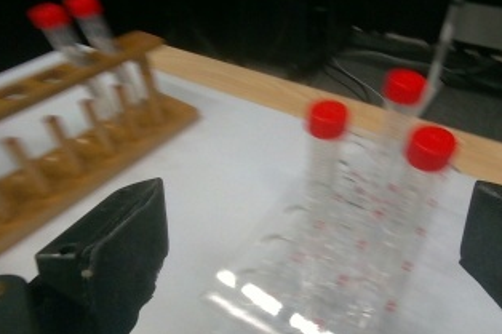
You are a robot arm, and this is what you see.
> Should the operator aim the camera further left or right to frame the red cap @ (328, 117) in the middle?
right
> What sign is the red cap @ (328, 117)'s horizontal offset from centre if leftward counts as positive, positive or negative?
negative
